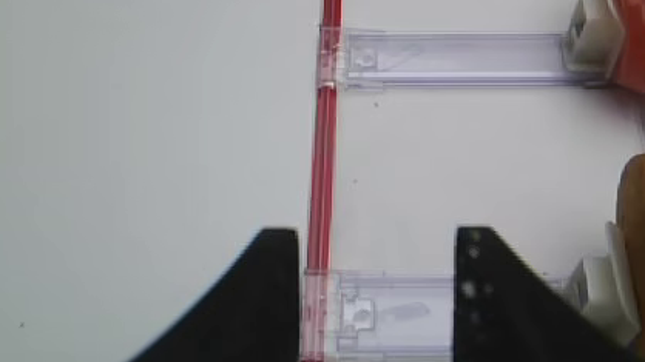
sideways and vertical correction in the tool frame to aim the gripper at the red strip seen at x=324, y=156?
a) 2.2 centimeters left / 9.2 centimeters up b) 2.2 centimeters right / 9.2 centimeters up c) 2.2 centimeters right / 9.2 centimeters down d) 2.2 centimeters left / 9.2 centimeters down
d)
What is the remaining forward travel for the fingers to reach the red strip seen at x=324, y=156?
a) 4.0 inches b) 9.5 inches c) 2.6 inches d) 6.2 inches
b)
